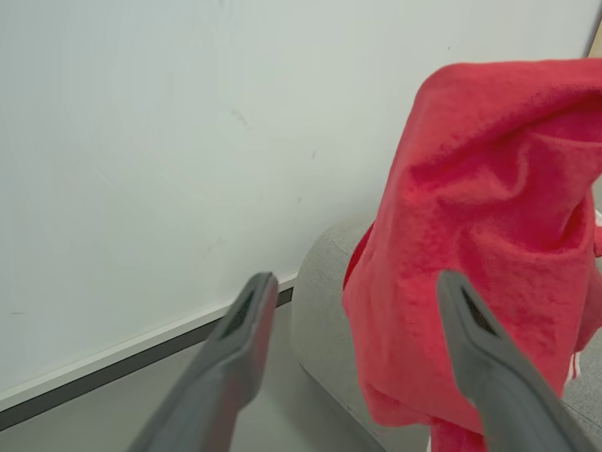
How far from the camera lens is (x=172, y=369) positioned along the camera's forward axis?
748mm

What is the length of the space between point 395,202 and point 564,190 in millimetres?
69

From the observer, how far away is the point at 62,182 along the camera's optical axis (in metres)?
0.559

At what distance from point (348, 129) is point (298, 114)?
139mm

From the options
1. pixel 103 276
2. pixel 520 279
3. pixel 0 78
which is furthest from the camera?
pixel 103 276

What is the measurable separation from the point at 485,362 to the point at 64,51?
1.908 ft

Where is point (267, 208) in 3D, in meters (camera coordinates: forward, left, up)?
(0.792, 0.063, 0.034)

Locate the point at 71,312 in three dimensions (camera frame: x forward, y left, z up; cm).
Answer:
(63.8, 35.2, -13.4)

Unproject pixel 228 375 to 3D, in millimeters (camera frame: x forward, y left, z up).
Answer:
(78, 14, -29)

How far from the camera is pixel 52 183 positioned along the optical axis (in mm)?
553

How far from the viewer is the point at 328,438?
63.7 centimetres

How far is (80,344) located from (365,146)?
0.665m

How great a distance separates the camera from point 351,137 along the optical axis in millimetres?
851

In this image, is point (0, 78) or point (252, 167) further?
point (252, 167)

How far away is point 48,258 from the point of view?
588 millimetres

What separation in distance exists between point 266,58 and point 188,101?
14.8 centimetres

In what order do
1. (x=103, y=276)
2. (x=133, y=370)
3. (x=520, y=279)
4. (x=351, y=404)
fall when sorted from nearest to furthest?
(x=520, y=279) < (x=351, y=404) < (x=103, y=276) < (x=133, y=370)

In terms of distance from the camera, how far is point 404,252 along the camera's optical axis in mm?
170

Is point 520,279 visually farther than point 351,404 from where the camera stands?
No

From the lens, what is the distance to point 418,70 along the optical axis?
34.72 inches

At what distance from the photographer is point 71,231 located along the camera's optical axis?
590 millimetres

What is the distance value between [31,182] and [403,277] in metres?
0.537

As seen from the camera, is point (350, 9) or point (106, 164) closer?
point (106, 164)
